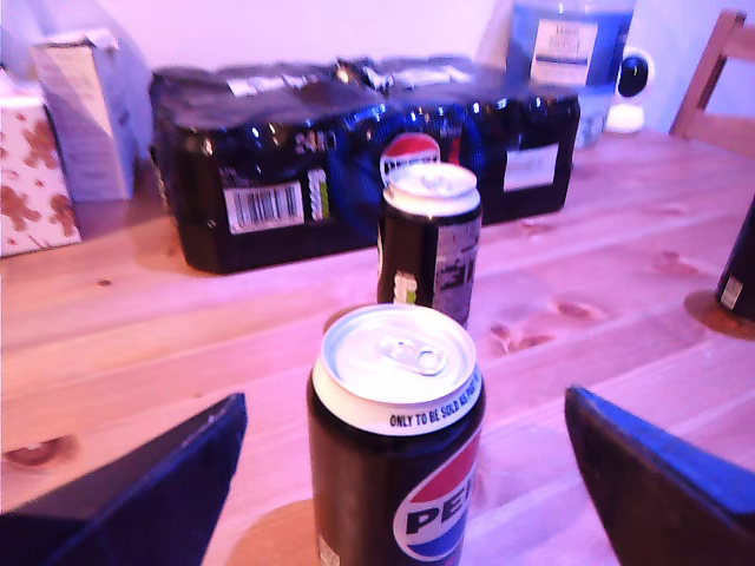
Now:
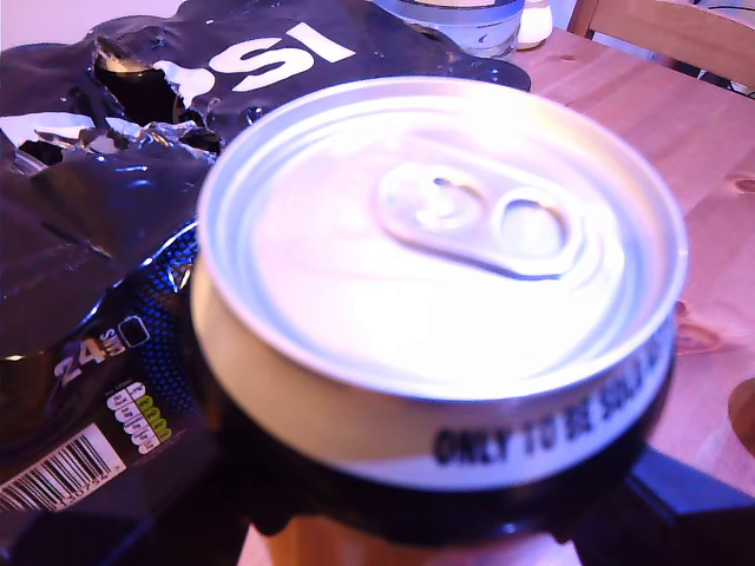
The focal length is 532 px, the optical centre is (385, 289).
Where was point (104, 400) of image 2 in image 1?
[307, 172]
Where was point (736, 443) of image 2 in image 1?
[679, 311]
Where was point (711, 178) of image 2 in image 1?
[737, 209]
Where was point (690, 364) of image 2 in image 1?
[665, 278]
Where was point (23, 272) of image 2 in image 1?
[290, 109]
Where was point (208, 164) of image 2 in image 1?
[380, 97]
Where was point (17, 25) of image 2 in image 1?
[296, 52]
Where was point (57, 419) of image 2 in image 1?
[287, 168]
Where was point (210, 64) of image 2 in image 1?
[392, 75]
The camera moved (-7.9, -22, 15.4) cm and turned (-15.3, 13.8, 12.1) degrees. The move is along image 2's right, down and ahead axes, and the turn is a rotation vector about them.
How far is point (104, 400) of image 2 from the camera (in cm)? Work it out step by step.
Same point in image 1: (307, 172)
Lens distortion: small
Corrected for the turn = (307, 172) rotated by (15.3, -13.8, -12.1) degrees = (108, 32)
Shift in y = 32 − 400 = -368 px
Pixels from centre = 32 − 289 = -257 px
Depth = (focal length × move down − pixels from centre × move ahead) ÷ shift = (532 × (-22) − (-257) × 15.4) ÷ (-368) = (-11704 − (-3957.8)) ÷ (-368) = -7746.2 ÷ (-368) = 21.0 cm
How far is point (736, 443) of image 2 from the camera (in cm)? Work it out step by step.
Same point in image 1: (679, 311)
Lens distortion: small
Corrected for the turn = (679, 311) rotated by (15.3, -13.8, -12.1) degrees = (520, 126)
Shift in y = 126 − 443 = -317 px
Pixels from centre = 126 − 289 = -163 px
Depth = (focal length × move down − pixels from centre × move ahead) ÷ shift = (532 × (-22) − (-163) × 15.4) ÷ (-317) = (-11704 − (-2510.2)) ÷ (-317) = -9193.8 ÷ (-317) = 29.0 cm
